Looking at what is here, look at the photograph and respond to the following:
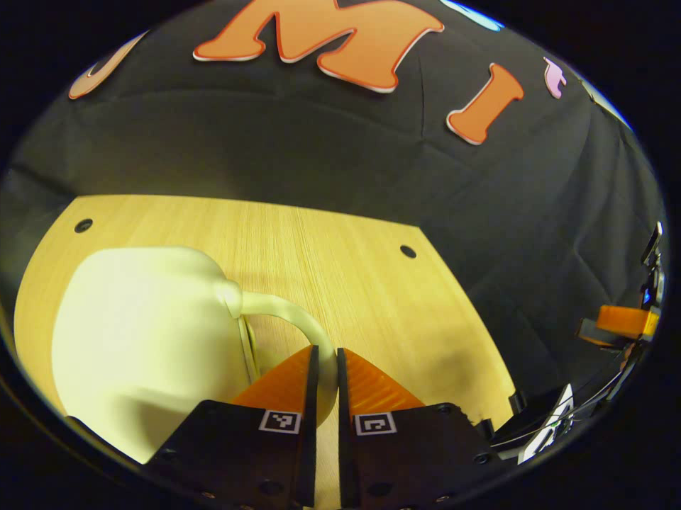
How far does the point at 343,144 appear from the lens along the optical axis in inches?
17.13

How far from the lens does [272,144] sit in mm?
391

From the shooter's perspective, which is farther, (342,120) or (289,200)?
(289,200)

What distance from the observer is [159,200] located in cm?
44.3

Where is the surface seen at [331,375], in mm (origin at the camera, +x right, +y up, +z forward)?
(-5, -87, 126)

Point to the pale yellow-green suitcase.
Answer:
(145,333)

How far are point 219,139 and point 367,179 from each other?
36.3 cm

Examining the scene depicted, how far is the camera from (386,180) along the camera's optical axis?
0.556m

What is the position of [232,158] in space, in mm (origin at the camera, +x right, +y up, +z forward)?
(-221, 230, 392)

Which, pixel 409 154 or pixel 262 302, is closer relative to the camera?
pixel 262 302

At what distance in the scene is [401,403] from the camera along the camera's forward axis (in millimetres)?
76

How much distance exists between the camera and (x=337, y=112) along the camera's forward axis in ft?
1.180

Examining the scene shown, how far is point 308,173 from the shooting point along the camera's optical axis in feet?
1.595

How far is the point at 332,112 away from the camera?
360 mm

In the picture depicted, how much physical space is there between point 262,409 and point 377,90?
0.516m

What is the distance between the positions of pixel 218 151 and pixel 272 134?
11.8 centimetres

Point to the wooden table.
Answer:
[365, 283]

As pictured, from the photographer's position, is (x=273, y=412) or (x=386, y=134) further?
(x=386, y=134)

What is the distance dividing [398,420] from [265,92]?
478 mm
